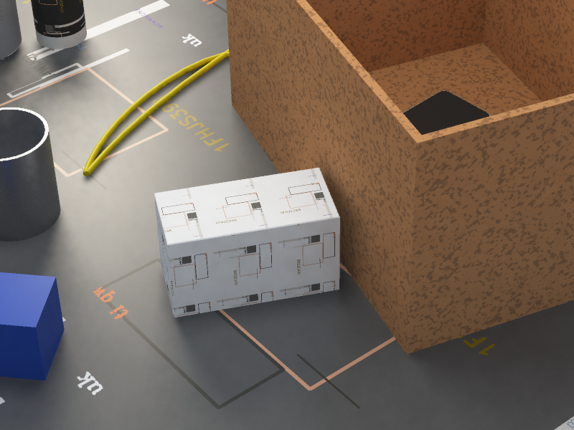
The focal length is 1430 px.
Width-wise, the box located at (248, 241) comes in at 10.8 cm.
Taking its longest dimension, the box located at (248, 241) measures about 15.8 cm.
